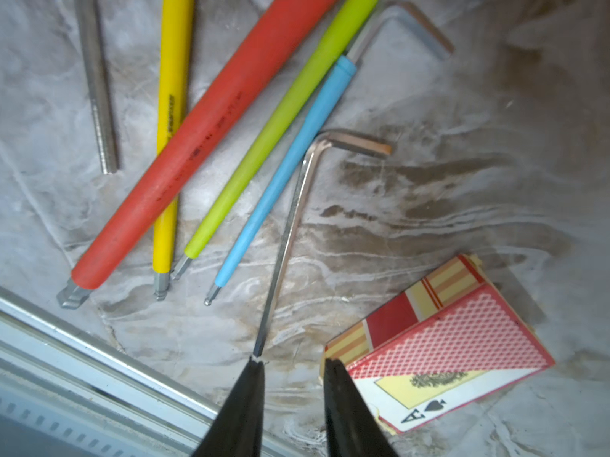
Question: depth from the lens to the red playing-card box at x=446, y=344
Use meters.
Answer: Around 0.123 m.

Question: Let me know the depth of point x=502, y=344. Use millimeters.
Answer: It's roughly 122 mm from the lens.

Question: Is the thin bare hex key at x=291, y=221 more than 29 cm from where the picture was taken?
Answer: No.

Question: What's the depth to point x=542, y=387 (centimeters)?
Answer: That's 16.8 cm.

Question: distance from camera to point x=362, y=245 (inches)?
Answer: That's 4.9 in.

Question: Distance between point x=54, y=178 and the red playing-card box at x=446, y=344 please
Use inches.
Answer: Best guess: 7.6 in.

